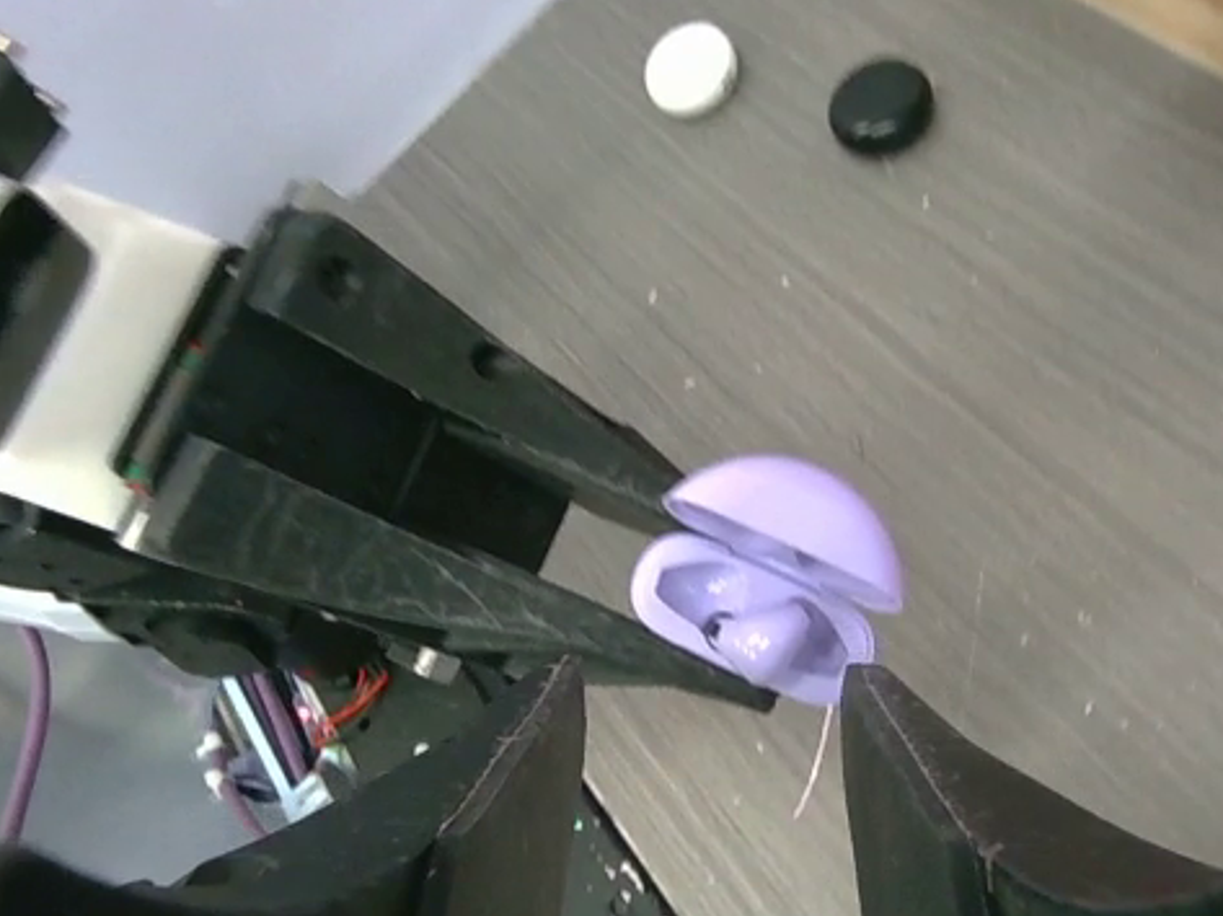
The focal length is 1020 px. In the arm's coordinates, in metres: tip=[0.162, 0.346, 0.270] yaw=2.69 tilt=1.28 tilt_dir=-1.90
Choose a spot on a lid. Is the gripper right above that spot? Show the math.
Lid: at (782, 511)
Going straight down, the gripper lands at: (971, 853)
Gap right in the picture ≈ 0.005 m (measured in the arm's xy plane; from this camera angle, the point appears left of the landing spot)
Gap up in the picture ≈ 0.036 m
Picture right, in the arm's axes = (cos(yaw), sin(yaw)) = (cos(2.69), sin(2.69)) = (-0.900, 0.436)
Picture up, in the arm's axes = (-sin(yaw), cos(yaw)) = (-0.436, -0.900)
Move = gap right × picture right + gap up × picture up = 0.005 × (-0.900, 0.436) + 0.036 × (-0.436, -0.900) = (-0.020, -0.030) m
Goal = tip + move = (0.162, 0.346) + (-0.020, -0.030) = (0.142, 0.316) m
Length of the move = √((-0.020)² + (-0.030)²) = 0.036 m
Lined up (within 0.02 m)? 0.036 ≥ 0.02, so no
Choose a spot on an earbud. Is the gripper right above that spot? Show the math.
Earbud: at (758, 643)
Going straight down, the gripper lands at: (971, 853)
Gap right in the picture ≈ -0.005 m
Gap up in the picture ≈ 0.017 m
Picture right, in the arm's axes = (cos(yaw), sin(yaw)) = (cos(2.69), sin(2.69)) = (-0.900, 0.436)
Picture up, in the arm's axes = (-sin(yaw), cos(yaw)) = (-0.436, -0.900)
Move = gap right × picture right + gap up × picture up = -0.005 × (-0.900, 0.436) + 0.017 × (-0.436, -0.900) = (-0.003, -0.017) m
Goal = tip + move = (0.162, 0.346) + (-0.003, -0.017) = (0.159, 0.329) m
Length of the move = √((-0.003)² + (-0.017)²) = 0.017 m
Lined up (within 0.02 m)? 0.017 < 0.02, so yes
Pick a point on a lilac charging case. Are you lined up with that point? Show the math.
Lilac charging case: at (766, 591)
Going straight down, the gripper lands at: (971, 853)
Gap right in the picture ≈ -0.003 m
Gap up in the picture ≈ 0.026 m
Picture right, in the arm's axes = (cos(yaw), sin(yaw)) = (cos(2.69), sin(2.69)) = (-0.900, 0.436)
Picture up, in the arm's axes = (-sin(yaw), cos(yaw)) = (-0.436, -0.900)
Move = gap right × picture right + gap up × picture up = -0.003 × (-0.900, 0.436) + 0.026 × (-0.436, -0.900) = (-0.009, -0.025) m
Goal = tip + move = (0.162, 0.346) + (-0.009, -0.025) = (0.153, 0.321) m
Length of the move = √((-0.009)² + (-0.025)²) = 0.027 m
Lined up (within 0.02 m)? 0.027 ≥ 0.02, so no
